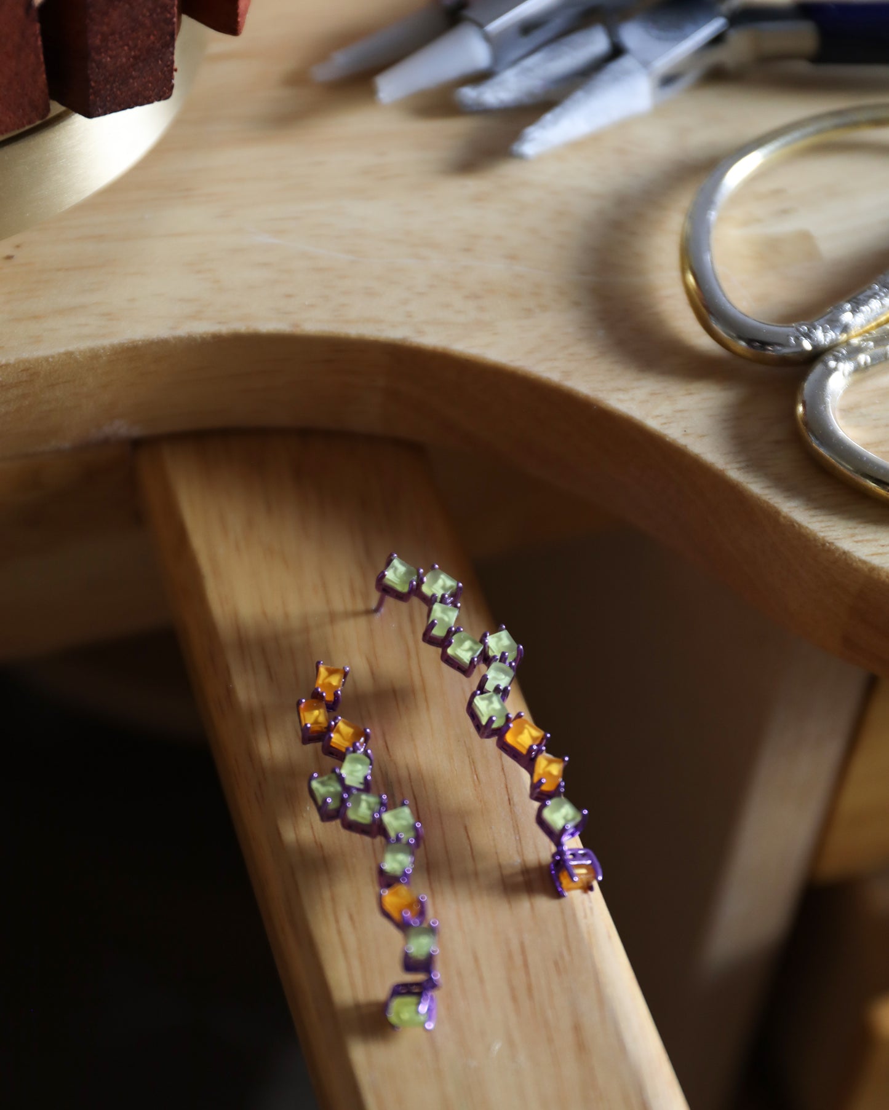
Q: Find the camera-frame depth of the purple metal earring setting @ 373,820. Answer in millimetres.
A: Approximately 176 millimetres.
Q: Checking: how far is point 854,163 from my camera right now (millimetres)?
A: Approximately 224 millimetres.
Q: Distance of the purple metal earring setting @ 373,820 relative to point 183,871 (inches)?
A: Approximately 2.3 inches.
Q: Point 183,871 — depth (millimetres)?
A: Approximately 225 millimetres.
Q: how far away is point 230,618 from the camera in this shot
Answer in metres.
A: Approximately 0.193 metres.
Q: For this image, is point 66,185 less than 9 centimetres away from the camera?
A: No.
